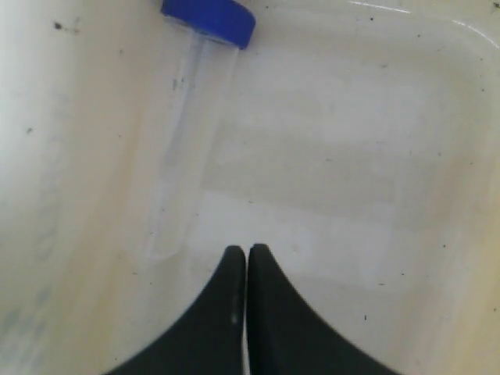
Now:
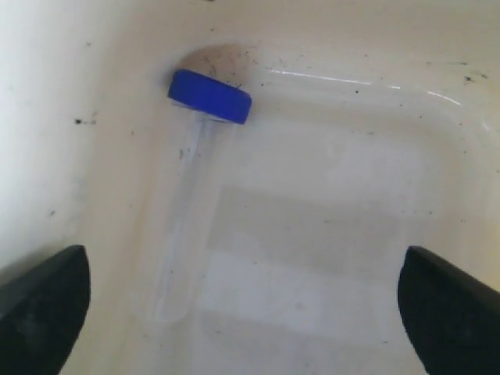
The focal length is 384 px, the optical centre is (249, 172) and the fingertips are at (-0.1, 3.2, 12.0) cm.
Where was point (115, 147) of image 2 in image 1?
[102, 65]
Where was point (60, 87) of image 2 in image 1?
out of view
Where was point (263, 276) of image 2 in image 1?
[257, 216]
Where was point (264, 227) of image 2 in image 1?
[262, 165]
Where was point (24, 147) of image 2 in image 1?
out of view
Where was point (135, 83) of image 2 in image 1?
out of view
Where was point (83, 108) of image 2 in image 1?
[65, 12]
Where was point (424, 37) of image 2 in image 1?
out of view
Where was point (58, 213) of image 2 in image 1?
[36, 132]
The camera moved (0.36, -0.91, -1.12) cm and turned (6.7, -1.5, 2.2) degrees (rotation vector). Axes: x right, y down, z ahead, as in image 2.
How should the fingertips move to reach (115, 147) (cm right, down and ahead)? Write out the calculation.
In image 1: (102, 65)
Lens distortion: small
Corrected for the turn = (102, 65) rotated by (-6.7, 1.5, -2.2) degrees = (114, 118)
Parallax in y = 118 - 147 = -29 px
Pixels from centre = 118 - 172 = -54 px
Depth = (focal length * move down - pixels from centre * move ahead) / parallax = (384 * (-0.91) - (-54) * (-1.12)) / (-29) = (-349.44 - 60.48) / (-29) = -409.92 / (-29) = 14.1 cm
Right of the camera = (x - centre x) * depth / focal length = (115 - 249) * 14.1 / 384 = -4.9 cm
Down from the camera = (y - centre y) * depth / focal length = (147 - 172) * 14.1 / 384 = -0.9 cm
Offset = (right, down, depth) - fingertips = (-4.9, -0.9, 14.1) - (-0.1, 3.2, 12.0) = (-4.8, -4.1, 2.1) cm
Would closing now pinch that exact spot? no
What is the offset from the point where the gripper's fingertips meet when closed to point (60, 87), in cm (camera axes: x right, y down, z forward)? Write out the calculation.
In image 1: out of view, so can't triangulate
Estimated depth: about 10.9 cm
Right of the camera = (x - centre x) * depth / focal length = (60 - 249) * 10.9 / 384 = -5.4 cm
Down from the camera = (y - centre y) * depth / focal length = (87 - 172) * 10.9 / 384 = -2.4 cm
Offset = (right, down, depth) - fingertips = (-5.4, -2.4, 10.9) - (-0.1, 3.2, 12.0) = (-5.3, -5.6, -1.1) cm
Would closing now pinch that exact spot? no
